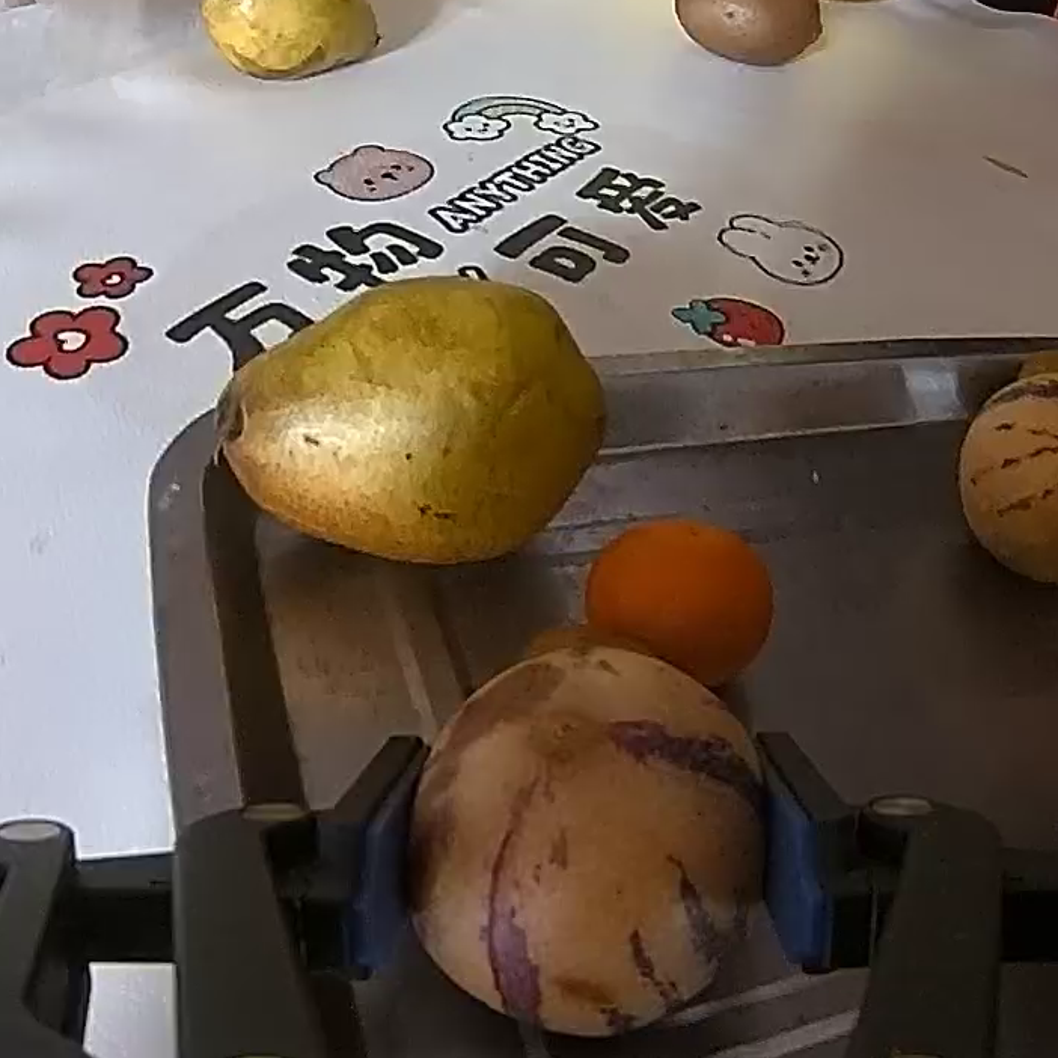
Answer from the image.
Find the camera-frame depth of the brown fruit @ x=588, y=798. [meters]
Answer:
Close to 0.119m.
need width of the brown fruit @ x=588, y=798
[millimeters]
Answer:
I'd say 41mm.
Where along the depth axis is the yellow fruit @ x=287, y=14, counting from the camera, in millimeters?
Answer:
Around 362mm.
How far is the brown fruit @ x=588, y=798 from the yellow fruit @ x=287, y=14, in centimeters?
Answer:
33.5cm or so.
